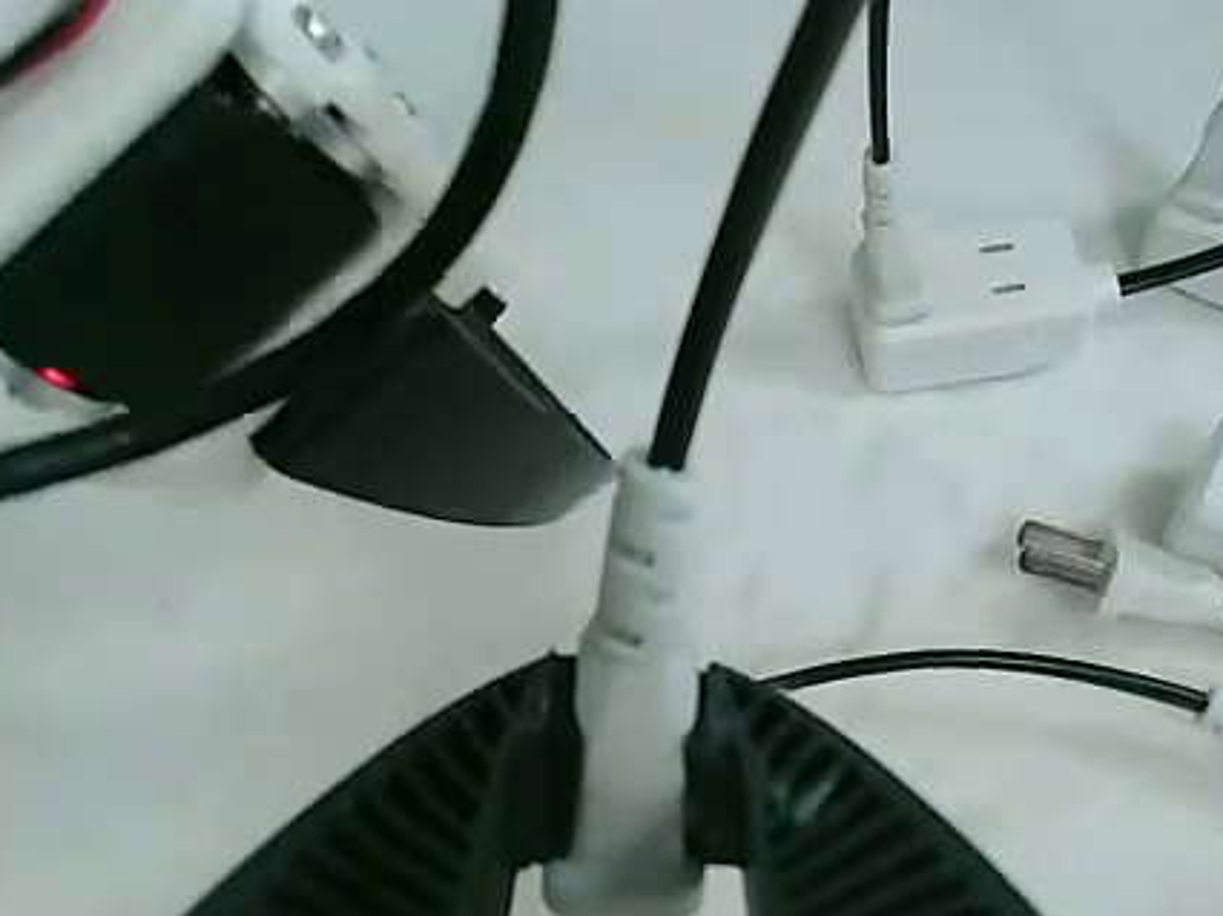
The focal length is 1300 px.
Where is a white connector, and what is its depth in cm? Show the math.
Position in the image: (960, 302)
Opposite edges: (855, 267), (1081, 342)
Span in the image = sqrt((1081 - 855)**2 + (342 - 267)**2) = 238 px
Real span ~ 5.4 cm
Distance = focal length * real span / span in the image = 1300 * 5.4 / 238 = 29.5 cm
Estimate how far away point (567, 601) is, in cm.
27.2
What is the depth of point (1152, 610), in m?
0.253
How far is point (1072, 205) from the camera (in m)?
0.331
